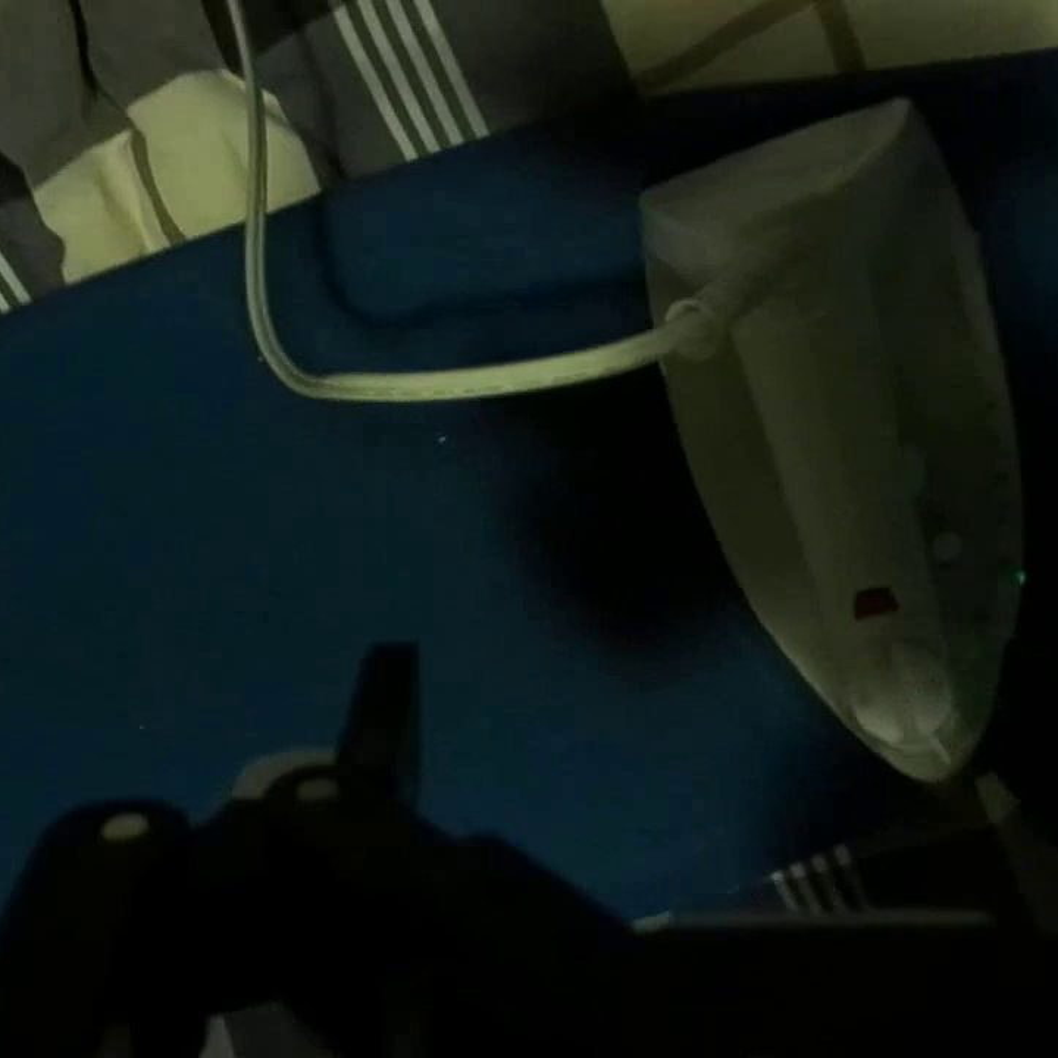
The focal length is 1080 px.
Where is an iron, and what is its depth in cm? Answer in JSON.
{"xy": [844, 428], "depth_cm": 28.3}
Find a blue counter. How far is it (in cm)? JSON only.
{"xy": [5, 616], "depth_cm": 52.0}
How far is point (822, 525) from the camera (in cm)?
29.2
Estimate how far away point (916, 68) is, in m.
0.37
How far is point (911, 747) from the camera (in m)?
0.32
